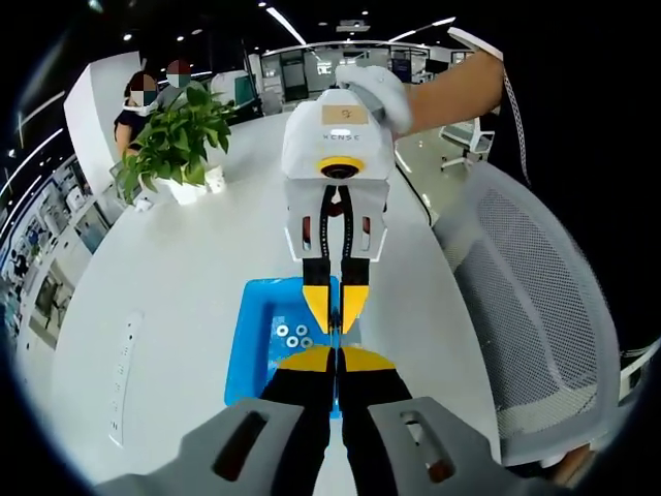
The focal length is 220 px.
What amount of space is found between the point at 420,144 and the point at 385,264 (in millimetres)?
2837

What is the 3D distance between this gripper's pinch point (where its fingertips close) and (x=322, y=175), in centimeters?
10.6

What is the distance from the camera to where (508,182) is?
0.231m

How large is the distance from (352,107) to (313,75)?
18.872 ft

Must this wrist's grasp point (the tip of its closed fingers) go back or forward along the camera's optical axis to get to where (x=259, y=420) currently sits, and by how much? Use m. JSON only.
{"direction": "back", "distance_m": 0.068}

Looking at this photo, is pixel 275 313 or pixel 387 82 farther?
pixel 275 313

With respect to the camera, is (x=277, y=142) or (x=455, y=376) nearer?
(x=455, y=376)

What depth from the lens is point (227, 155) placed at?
0.819 m

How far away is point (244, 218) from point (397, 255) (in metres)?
0.334

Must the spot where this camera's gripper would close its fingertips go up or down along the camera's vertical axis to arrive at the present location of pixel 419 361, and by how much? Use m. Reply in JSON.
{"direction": "down", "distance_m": 0.080}

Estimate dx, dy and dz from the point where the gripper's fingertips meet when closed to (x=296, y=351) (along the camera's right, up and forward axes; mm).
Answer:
(-49, -71, 131)

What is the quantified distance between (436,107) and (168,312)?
0.529 m

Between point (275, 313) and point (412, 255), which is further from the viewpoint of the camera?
point (412, 255)

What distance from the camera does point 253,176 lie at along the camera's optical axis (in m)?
0.608

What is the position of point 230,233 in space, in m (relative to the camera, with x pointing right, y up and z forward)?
(-0.219, 0.031, 0.427)

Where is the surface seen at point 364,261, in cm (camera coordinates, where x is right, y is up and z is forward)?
(2.4, -1.1, 16.9)

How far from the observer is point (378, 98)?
10.3cm

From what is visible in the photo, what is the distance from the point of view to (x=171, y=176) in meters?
0.410

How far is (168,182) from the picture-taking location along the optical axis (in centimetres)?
49.5

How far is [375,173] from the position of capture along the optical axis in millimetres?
131

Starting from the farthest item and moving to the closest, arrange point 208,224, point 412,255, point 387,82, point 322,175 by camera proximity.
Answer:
point 208,224, point 412,255, point 322,175, point 387,82

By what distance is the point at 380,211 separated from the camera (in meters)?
0.169

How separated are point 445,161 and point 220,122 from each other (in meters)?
2.337

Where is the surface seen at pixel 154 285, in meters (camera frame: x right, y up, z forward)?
(-0.381, -0.081, 0.341)

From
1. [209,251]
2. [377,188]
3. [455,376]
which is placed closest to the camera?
[377,188]

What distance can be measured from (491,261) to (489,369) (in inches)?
6.46

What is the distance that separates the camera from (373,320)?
0.271m
